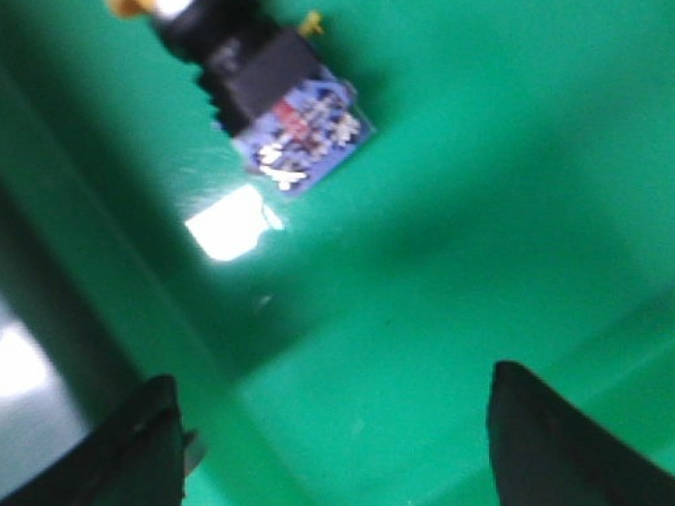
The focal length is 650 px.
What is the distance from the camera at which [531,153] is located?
8.41 inches

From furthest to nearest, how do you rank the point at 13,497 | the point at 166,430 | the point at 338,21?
the point at 338,21 > the point at 166,430 > the point at 13,497

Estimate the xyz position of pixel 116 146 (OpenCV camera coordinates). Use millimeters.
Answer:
(-72, -35, 212)

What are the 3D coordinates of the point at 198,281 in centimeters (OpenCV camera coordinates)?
(-4.6, 0.9, 21.6)

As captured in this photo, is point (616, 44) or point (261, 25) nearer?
point (261, 25)

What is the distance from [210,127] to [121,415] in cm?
13.4

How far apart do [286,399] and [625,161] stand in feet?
0.450

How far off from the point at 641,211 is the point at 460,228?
2.34 inches

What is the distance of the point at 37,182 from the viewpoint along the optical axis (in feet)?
0.577

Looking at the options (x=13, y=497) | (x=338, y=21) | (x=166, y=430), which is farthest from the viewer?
(x=338, y=21)

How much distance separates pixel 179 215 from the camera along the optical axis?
0.214m

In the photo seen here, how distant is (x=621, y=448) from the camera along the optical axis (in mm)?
85

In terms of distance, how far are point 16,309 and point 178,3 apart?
0.306 ft

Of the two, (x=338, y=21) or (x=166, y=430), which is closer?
(x=166, y=430)

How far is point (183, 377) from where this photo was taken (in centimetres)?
20.3

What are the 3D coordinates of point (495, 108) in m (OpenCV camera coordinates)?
(0.051, -0.047, 0.212)

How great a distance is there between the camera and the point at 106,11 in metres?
0.211

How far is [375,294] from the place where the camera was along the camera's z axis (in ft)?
0.713

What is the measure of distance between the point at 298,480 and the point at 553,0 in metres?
0.178

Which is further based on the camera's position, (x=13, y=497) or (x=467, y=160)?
(x=467, y=160)

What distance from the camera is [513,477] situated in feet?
0.338

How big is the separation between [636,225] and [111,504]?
19.0 centimetres

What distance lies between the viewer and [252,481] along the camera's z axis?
20.7 cm
